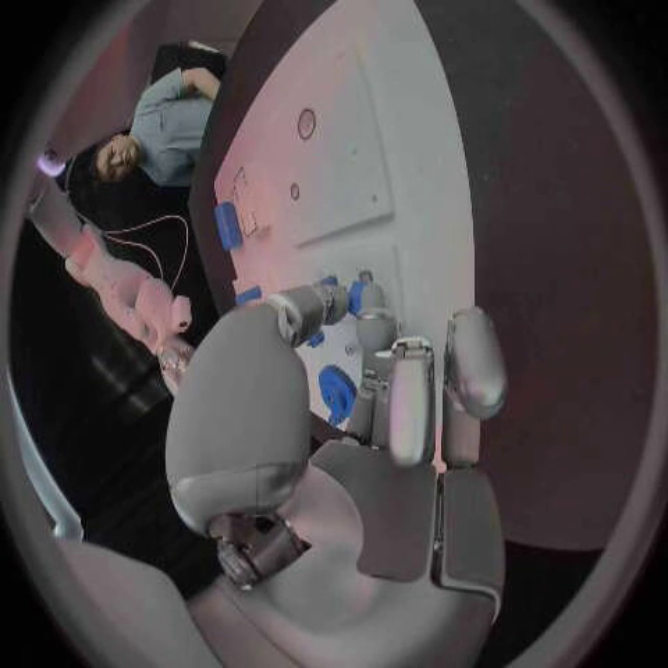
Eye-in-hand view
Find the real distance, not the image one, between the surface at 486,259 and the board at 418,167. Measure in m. approx. 0.061m
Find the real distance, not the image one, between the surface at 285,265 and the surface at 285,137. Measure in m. approx. 0.113m
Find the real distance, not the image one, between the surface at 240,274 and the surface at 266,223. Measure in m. approx. 0.156m
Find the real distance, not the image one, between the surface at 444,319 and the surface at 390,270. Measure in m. approx. 0.048m
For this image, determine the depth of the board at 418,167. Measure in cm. approx. 9.3cm
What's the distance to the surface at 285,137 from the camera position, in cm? approx. 13.7cm
